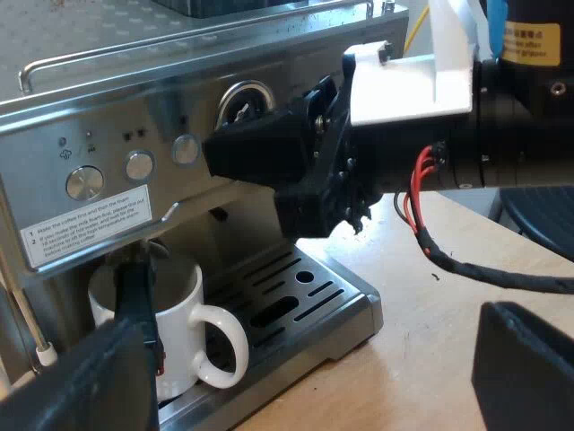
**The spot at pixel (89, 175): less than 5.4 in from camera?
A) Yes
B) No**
B)

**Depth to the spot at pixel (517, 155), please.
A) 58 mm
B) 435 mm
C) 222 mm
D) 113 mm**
C)

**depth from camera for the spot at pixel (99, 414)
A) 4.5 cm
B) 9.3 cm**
B)

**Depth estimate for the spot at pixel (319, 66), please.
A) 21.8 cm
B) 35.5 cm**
B)

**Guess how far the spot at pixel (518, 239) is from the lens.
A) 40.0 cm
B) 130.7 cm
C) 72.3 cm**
C)

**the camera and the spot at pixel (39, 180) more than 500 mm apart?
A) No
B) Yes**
A)

